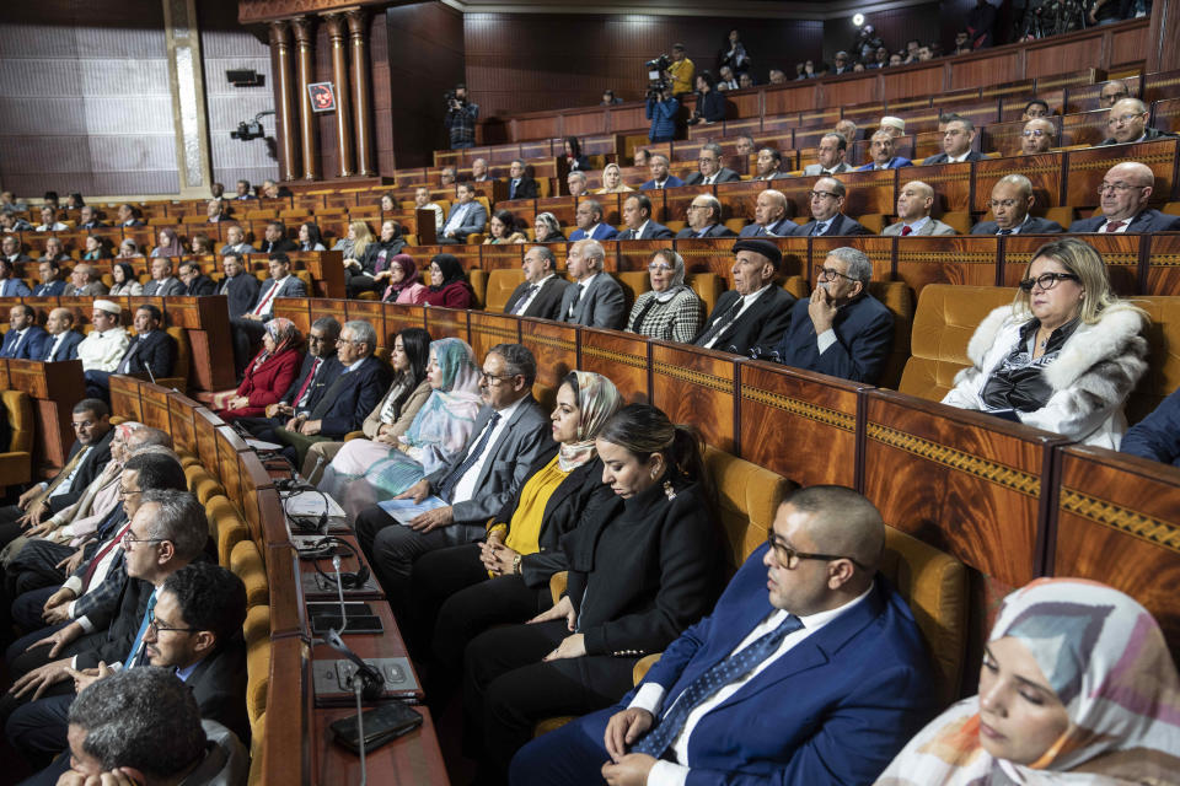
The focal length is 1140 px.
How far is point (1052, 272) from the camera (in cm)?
270.8
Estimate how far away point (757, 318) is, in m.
3.962
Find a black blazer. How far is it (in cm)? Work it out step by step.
Position in the image: (643, 569)
Edge pixels: (589, 653), (697, 484)
Apparent size = sqrt((697 - 589)^2 + (653 - 484)^2) = 201 px
Real size ≈ 46.1 cm
Distance from the camera = focal length * real size / apparent size = 1140 * 46.1 / 201 = 261.5 cm
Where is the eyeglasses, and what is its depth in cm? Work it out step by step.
Position in the image: (795, 556)
Edge pixels: (766, 542), (868, 569)
Apparent size = sqrt((868 - 766)^2 + (569 - 542)^2) = 106 px
Real size ≈ 19.3 cm
Distance from the camera = focal length * real size / apparent size = 1140 * 19.3 / 106 = 207.6 cm
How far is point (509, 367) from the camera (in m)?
3.657
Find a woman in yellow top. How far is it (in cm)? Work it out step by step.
Position in the image: (516, 536)
Edge pixels: (433, 671), (617, 391)
Apparent size = sqrt((617 - 433)^2 + (671 - 391)^2) = 335 px
Real size ≈ 92.6 cm
Distance from the camera = focal length * real size / apparent size = 1140 * 92.6 / 335 = 315.1 cm
